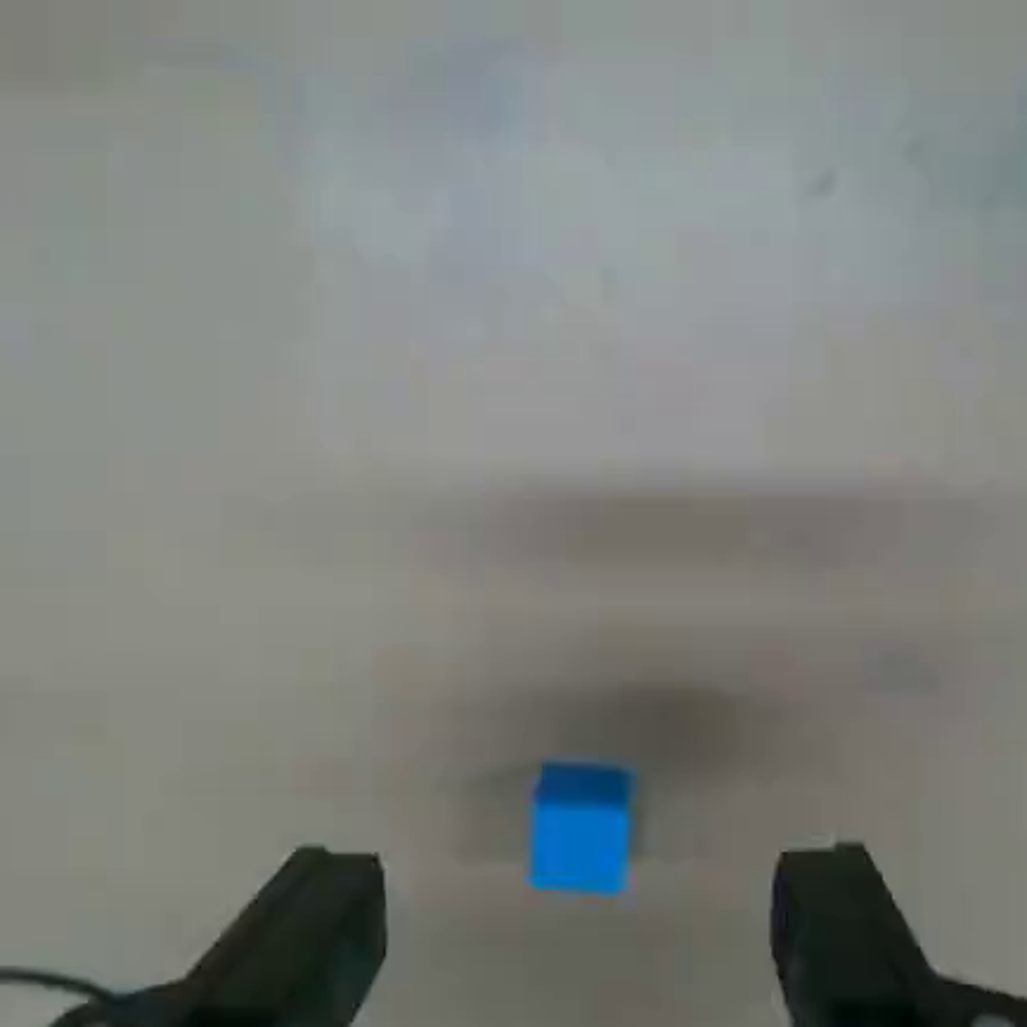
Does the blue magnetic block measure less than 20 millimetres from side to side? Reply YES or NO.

NO

